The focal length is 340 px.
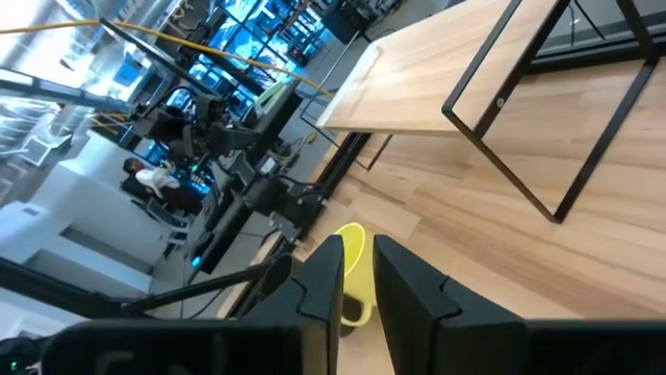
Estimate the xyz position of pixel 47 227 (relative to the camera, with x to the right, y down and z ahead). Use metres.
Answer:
(-3.442, 0.460, 4.080)

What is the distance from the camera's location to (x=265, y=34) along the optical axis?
395.8 centimetres

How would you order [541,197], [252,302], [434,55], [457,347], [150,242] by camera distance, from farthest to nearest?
1. [150,242]
2. [252,302]
3. [434,55]
4. [541,197]
5. [457,347]

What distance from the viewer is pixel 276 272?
0.480m

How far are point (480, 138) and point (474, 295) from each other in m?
0.239

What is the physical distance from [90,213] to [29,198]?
24.58 inches

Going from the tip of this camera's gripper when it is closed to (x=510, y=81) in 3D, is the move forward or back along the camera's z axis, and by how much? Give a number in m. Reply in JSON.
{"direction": "forward", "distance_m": 0.172}

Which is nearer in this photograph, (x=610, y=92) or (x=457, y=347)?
(x=457, y=347)

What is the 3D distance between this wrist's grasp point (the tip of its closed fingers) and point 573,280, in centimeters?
28.4

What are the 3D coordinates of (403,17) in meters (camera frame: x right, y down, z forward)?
(0.814, -1.907, 3.715)

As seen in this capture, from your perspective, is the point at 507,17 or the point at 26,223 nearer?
the point at 507,17

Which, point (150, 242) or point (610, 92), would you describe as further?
point (150, 242)

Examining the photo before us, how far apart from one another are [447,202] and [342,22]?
4.245 meters

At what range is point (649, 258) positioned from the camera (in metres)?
0.266

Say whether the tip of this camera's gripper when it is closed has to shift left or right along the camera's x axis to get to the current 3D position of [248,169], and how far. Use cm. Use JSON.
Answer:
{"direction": "left", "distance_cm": 20.2}

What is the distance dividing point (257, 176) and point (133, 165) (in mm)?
4083

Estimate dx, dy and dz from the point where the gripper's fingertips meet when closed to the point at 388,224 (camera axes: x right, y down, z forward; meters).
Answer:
(0.086, 0.038, 0.442)

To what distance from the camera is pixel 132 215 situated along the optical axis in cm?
452.7

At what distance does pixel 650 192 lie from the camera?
28.9cm

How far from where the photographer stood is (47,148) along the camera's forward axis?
3984 mm

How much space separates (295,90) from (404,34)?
647 mm

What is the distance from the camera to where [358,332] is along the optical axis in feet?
1.519

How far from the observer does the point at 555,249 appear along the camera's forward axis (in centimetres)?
32.4

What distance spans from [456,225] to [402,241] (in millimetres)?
90

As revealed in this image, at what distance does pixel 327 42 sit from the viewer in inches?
166.47

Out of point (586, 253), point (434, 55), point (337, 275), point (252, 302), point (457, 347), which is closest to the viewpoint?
point (457, 347)

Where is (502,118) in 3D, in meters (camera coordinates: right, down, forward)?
(0.247, -0.102, 0.480)
